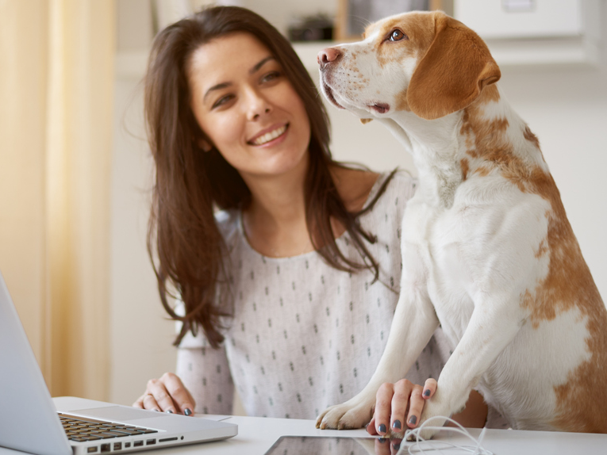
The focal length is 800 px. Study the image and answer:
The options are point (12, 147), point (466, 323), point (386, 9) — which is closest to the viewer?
point (466, 323)

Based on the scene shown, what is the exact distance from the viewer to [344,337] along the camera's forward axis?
4.90ft

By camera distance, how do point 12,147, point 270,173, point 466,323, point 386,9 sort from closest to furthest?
point 466,323
point 270,173
point 12,147
point 386,9

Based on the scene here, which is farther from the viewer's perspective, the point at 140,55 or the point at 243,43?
the point at 140,55

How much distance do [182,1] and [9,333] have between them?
1800 mm

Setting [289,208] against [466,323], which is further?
[289,208]

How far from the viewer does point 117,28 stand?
250cm

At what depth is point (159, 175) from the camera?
5.33 feet

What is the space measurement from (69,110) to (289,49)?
2.39ft

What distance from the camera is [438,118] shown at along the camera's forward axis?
106 cm

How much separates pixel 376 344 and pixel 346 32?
120 centimetres

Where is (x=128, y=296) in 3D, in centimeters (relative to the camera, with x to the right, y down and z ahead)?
(-59, 23, 269)

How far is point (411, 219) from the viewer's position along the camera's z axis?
3.75ft

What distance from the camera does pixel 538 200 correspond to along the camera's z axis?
1068mm

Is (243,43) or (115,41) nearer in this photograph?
(243,43)

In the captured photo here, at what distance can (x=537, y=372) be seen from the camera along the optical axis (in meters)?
1.09

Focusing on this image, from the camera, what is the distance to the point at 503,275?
103 cm

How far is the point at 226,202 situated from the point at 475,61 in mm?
768

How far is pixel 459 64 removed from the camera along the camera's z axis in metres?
1.05

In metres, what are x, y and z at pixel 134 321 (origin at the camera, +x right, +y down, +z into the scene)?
(-0.57, 0.32, 2.69)

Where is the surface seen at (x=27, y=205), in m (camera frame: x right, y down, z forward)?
(-0.65, -0.05, 1.85)

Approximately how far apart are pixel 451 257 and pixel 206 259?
613 mm

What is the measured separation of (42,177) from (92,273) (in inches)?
12.2
